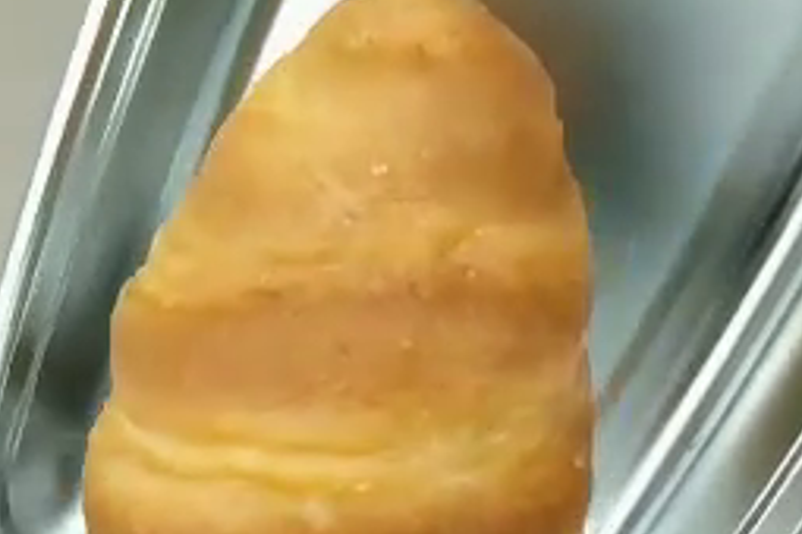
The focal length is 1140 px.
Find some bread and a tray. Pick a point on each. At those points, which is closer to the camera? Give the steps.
Bread: pixel (341, 450), depth ≈ 9.5 cm
Tray: pixel (800, 10), depth ≈ 17.8 cm
Depths: 9.5 < 17.8
Closer: bread
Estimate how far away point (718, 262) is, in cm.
19.6
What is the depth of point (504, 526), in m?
0.096
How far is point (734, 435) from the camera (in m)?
0.186
